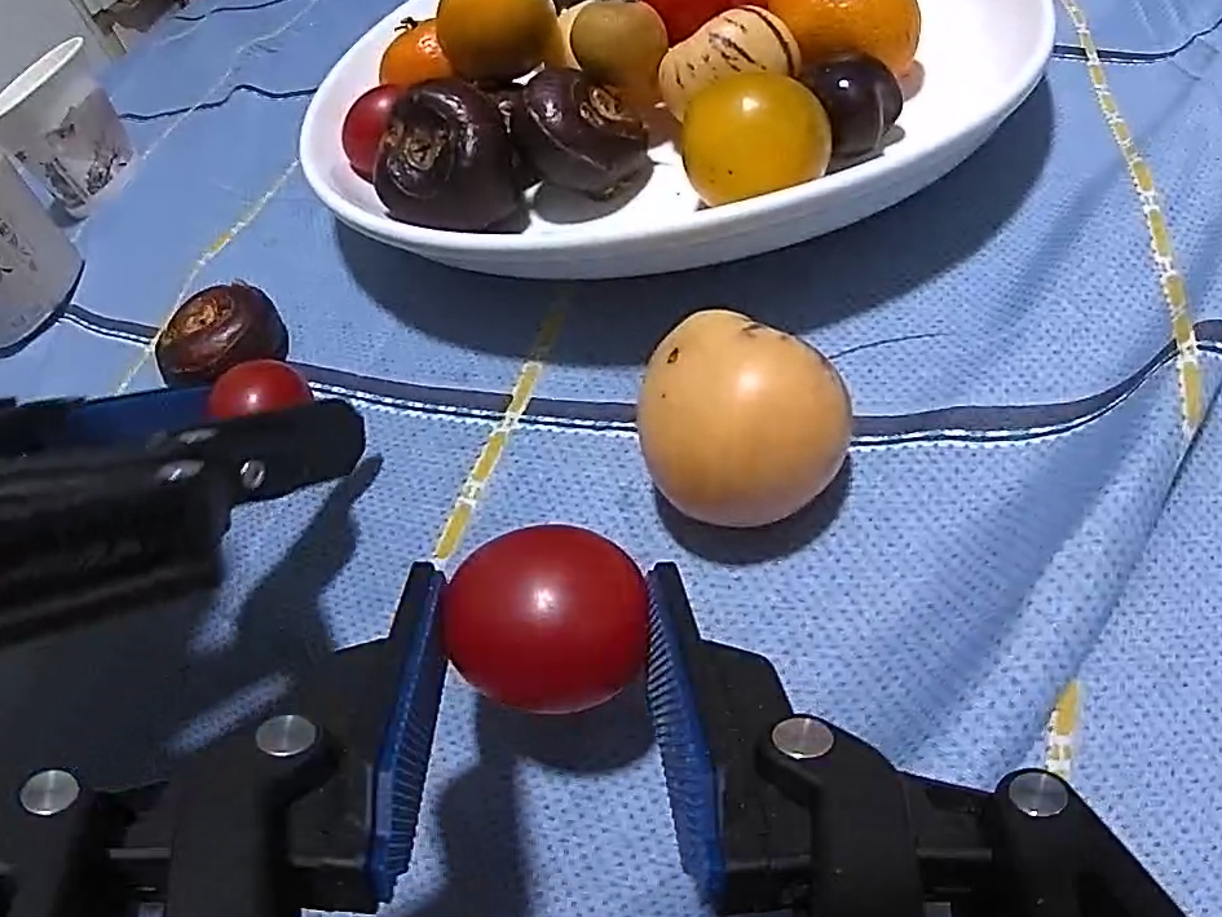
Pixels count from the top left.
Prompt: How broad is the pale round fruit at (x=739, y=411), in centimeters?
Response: 4 cm.

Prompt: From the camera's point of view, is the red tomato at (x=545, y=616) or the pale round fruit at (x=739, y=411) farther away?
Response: The pale round fruit.

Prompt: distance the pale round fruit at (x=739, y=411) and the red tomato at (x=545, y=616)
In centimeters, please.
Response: 5 cm.

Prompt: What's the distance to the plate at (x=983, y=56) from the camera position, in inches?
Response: 8 in.

